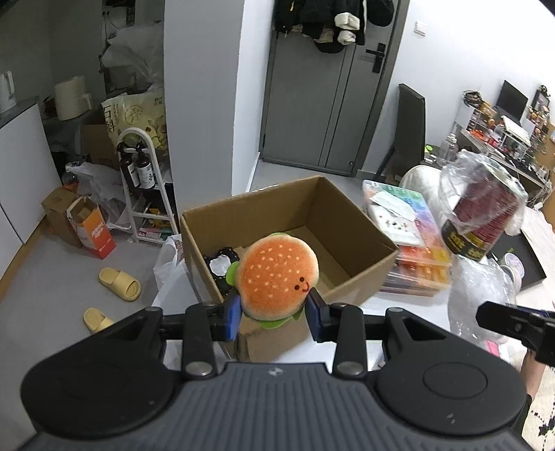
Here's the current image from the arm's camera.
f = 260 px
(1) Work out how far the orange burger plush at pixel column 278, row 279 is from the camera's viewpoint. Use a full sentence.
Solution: From the viewpoint of this photo, the orange burger plush at pixel column 278, row 279 is 142 mm away.
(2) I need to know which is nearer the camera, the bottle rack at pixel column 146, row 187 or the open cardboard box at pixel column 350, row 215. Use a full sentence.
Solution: Checking the bottle rack at pixel column 146, row 187 against the open cardboard box at pixel column 350, row 215, the one with less depth is the open cardboard box.
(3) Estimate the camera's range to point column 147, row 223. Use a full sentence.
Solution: From the viewpoint of this photo, point column 147, row 223 is 1193 mm away.
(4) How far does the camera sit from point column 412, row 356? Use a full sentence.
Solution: From where the picture was taken, point column 412, row 356 is about 58 mm away.
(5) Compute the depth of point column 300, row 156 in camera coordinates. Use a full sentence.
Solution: Along the camera's viewing axis, point column 300, row 156 is 1882 mm out.
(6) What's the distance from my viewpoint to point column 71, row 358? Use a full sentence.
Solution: Seen from the camera, point column 71, row 358 lies at a depth of 50 mm.
